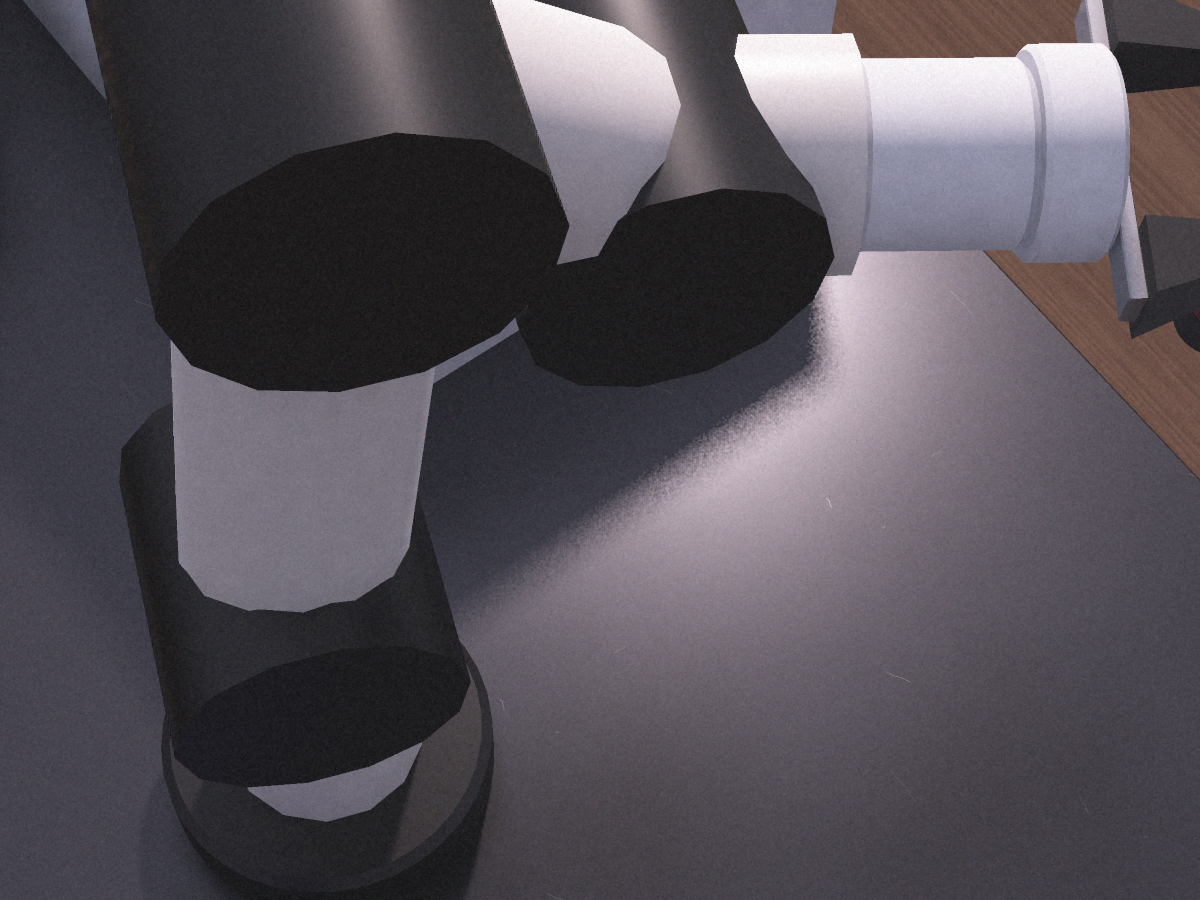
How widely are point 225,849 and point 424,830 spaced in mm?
77

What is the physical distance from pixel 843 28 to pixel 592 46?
154.5 centimetres

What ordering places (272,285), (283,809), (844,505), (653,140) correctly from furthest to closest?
(844,505)
(283,809)
(653,140)
(272,285)

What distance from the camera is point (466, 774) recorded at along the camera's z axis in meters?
0.85

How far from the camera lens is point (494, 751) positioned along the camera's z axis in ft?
2.94

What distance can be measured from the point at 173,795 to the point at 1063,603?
383 millimetres

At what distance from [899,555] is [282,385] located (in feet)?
1.49

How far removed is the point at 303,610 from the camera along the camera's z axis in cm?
68.8

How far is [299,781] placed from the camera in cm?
76.2

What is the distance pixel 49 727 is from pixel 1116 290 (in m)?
0.48

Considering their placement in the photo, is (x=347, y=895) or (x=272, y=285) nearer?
(x=272, y=285)

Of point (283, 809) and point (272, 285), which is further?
point (283, 809)

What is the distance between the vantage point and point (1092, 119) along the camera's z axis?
66.2 centimetres

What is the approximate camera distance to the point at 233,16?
0.50 m

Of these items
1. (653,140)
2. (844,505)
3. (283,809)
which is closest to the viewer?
(653,140)

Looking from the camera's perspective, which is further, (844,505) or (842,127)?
(844,505)

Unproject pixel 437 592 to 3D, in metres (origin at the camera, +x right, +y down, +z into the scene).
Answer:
(-0.055, 0.048, 0.729)

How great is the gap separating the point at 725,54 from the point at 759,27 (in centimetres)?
29.2

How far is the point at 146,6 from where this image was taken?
0.51 m

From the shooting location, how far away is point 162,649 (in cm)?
71.3

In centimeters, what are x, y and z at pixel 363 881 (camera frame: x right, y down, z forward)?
(-9.1, 16.6, 83.5)

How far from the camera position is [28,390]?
98.2 cm

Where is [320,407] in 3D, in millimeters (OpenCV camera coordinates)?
(-76, -12, 591)
